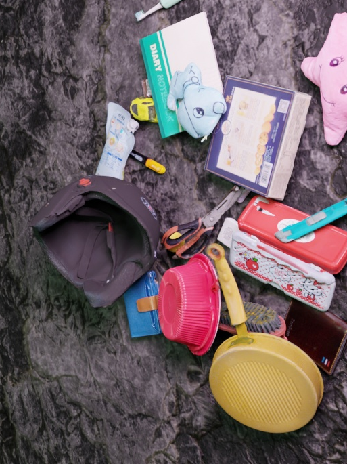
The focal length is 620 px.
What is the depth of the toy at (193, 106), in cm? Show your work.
Edges: (171, 78), (216, 126)
Physical size across the view ~ 12.0 cm
Size in the image = sqrt((216 - 171)**2 + (126 - 78)**2) = 66 px
Depth = focal length * physical size / size in the image = 620 * 12.0 / 66 = 112.7 cm
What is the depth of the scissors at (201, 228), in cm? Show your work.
Edges: (163, 247), (250, 191)
Physical size across the view ~ 19.3 cm
Size in the image = sqrt((250 - 163)**2 + (247 - 191)**2) = 103 px
Depth = focal length * physical size / size in the image = 620 * 19.3 / 103 = 116.2 cm
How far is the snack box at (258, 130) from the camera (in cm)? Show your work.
Edges: (277, 86), (252, 191)
Physical size across the view ~ 18.9 cm
Size in the image = sqrt((277 - 252)**2 + (191 - 86)**2) = 108 px
Depth = focal length * physical size / size in the image = 620 * 18.9 / 108 = 108.5 cm
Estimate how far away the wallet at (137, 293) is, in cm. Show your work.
Edges: (147, 271), (156, 335)
Physical size across the view ~ 13.5 cm
Size in the image = sqrt((156 - 147)**2 + (335 - 271)**2) = 65 px
Depth = focal length * physical size / size in the image = 620 * 13.5 / 65 = 128.8 cm
